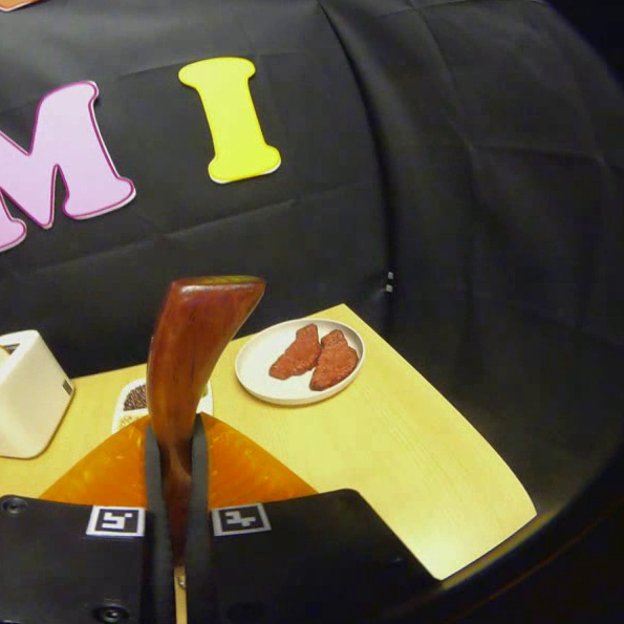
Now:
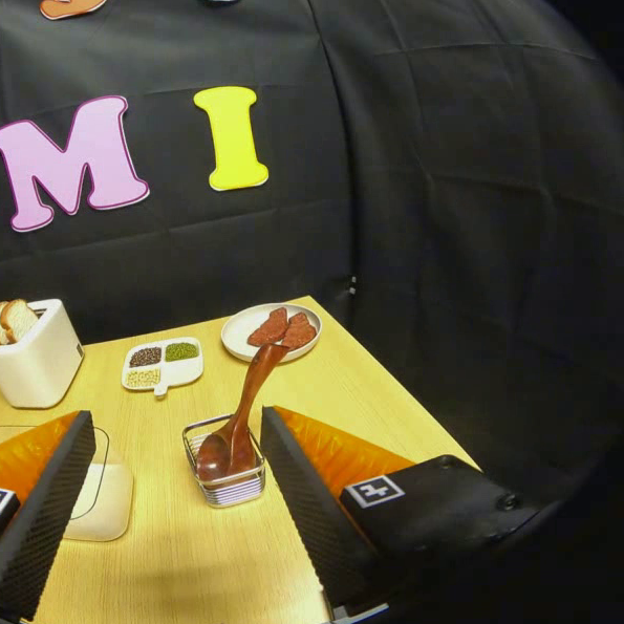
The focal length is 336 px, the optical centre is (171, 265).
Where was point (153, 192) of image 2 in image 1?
[141, 192]
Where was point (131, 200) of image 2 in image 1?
[115, 204]
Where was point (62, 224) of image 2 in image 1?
[38, 240]
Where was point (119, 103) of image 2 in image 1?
[88, 90]
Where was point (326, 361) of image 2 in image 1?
[374, 397]
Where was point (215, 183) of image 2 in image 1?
[216, 173]
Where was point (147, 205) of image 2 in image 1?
[135, 207]
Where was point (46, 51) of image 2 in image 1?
[3, 45]
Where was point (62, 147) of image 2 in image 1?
[27, 149]
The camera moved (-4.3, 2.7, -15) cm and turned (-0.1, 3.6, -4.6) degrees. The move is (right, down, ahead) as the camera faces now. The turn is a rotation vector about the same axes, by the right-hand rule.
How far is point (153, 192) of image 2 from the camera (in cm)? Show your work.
Same point in image 1: (141, 192)
Lens distortion: too large to triangulate
Depth by eye ≈ 78.6 cm
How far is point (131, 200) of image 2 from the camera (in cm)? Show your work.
Same point in image 1: (115, 204)
Lens distortion: too large to triangulate
Depth by eye ≈ 78.6 cm
